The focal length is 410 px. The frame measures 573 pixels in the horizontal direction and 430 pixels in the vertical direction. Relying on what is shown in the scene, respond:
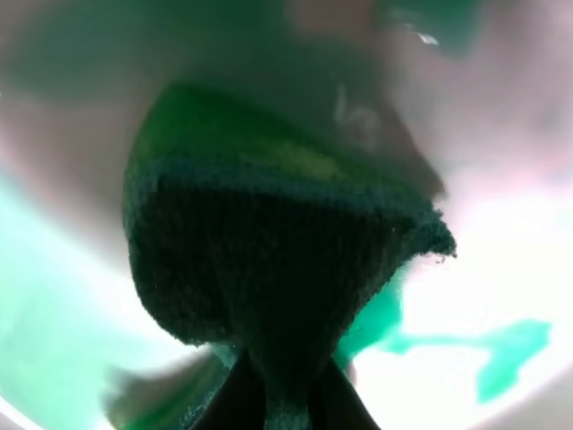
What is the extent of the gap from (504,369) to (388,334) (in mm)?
47

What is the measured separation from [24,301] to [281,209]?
6.5 centimetres

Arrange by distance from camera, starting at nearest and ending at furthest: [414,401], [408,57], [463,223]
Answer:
1. [408,57]
2. [463,223]
3. [414,401]

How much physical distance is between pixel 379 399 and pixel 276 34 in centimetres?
10.9

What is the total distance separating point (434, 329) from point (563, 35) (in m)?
0.07

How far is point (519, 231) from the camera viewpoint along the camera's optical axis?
0.325 feet

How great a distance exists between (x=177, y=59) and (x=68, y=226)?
0.04m

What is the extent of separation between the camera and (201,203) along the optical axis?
0.254 feet

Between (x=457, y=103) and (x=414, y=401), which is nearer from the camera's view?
(x=457, y=103)

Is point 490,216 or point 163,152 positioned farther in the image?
point 490,216

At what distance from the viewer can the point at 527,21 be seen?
0.242ft

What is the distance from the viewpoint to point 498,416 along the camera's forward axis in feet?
0.48

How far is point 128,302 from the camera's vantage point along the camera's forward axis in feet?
0.32

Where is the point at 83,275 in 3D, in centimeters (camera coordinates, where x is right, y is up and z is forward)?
(-4.6, -1.3, 9.1)

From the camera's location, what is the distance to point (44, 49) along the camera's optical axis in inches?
2.60

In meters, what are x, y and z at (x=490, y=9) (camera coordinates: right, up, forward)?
(0.037, 0.037, 0.072)

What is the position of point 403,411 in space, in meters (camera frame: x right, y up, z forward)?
(0.038, -0.064, 0.132)

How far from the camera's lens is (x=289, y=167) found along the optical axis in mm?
77

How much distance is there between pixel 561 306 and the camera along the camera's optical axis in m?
0.12

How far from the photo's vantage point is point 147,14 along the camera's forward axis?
0.215 feet

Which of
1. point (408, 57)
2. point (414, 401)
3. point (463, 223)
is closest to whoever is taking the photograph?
point (408, 57)

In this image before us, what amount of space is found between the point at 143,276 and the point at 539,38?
9.1 cm

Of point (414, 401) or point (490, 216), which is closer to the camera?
point (490, 216)
